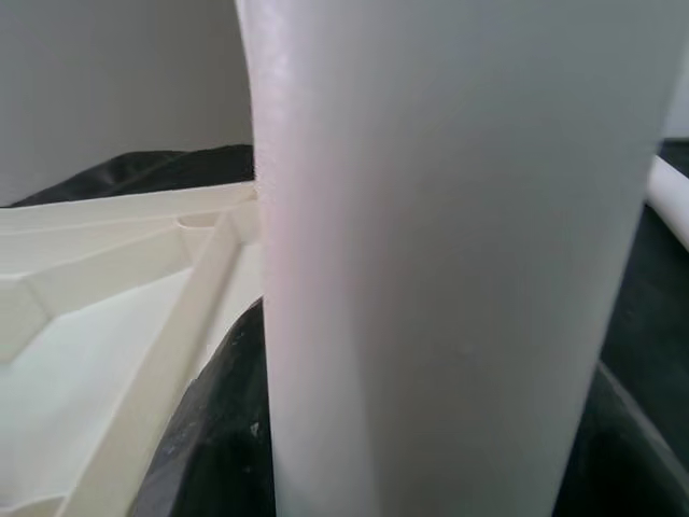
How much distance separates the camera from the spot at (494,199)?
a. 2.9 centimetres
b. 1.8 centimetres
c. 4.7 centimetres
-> c
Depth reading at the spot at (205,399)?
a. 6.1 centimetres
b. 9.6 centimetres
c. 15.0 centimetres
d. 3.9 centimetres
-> a
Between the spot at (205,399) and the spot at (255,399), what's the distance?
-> 0.7 centimetres
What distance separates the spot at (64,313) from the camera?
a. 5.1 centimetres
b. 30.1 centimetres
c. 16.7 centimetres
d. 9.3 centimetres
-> b
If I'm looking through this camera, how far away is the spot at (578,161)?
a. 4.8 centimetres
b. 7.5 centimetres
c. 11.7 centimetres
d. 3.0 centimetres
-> a
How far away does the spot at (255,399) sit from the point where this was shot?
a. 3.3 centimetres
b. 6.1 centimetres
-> b
